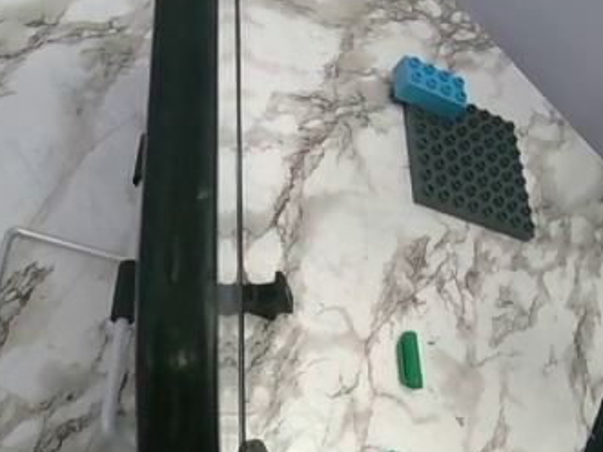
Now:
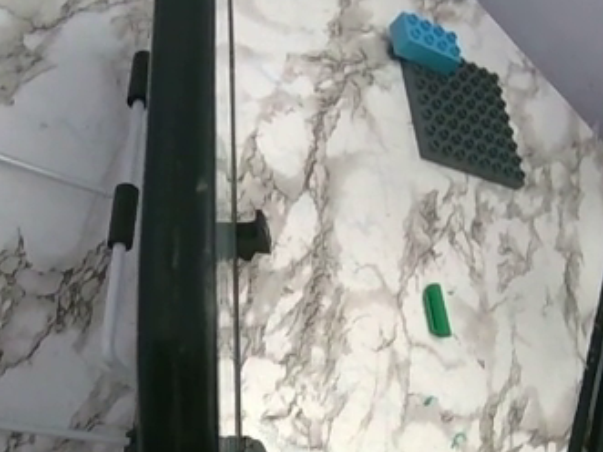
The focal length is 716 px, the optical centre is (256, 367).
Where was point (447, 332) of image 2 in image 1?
[420, 384]
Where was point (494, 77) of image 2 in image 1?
[510, 126]
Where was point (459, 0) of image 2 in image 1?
[481, 49]
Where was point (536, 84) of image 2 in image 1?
[563, 136]
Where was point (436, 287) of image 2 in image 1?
[412, 335]
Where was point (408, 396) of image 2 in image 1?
[365, 448]
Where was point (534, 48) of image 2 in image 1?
[567, 100]
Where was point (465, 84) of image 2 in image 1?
[474, 131]
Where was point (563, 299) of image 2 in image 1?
[571, 360]
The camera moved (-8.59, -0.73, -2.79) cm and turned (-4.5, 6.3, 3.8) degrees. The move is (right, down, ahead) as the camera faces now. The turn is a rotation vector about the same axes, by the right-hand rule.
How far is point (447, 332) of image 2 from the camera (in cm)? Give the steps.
In image 1: (420, 384)
Lens distortion: small
Without the rotation = (420, 384) rotated by (4.5, -6.3, -3.8) degrees = (338, 320)
Shift in x = 338 − 447 = -109 px
Pixels from centre = 338 − 256 = 82 px
Depth = (focal length × move right − pixels from centre × move ahead) ÷ shift = (716 × (-8.59) − 82 × (-2.79)) ÷ (-109) = (-6150.44 − (-228.78)) ÷ (-109) = -5921.66 ÷ (-109) = 54.3 cm
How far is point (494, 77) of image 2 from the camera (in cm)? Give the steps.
In image 1: (510, 126)
Lens distortion: small
Without the rotation = (510, 126) rotated by (4.5, -6.3, -3.8) degrees = (413, 56)
Shift in x = 413 − 494 = -81 px
Pixels from centre = 413 − 256 = 157 px
Depth = (focal length × move right − pixels from centre × move ahead) ÷ shift = (716 × (-8.59) − 157 × (-2.79)) ÷ (-81) = (-6150.44 − (-438.03)) ÷ (-81) = -5712.41 ÷ (-81) = 70.5 cm
